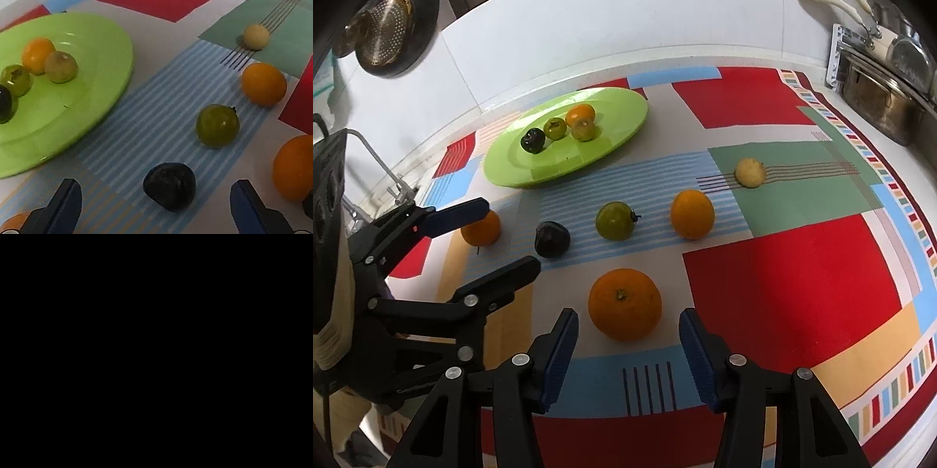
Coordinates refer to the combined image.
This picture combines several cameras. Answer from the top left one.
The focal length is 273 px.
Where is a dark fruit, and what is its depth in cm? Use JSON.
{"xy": [170, 185], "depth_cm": 13.6}
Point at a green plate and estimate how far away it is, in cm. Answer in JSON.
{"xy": [97, 96], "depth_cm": 19.7}
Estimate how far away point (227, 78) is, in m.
0.22
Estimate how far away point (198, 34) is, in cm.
27.0
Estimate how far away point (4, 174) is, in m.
0.15
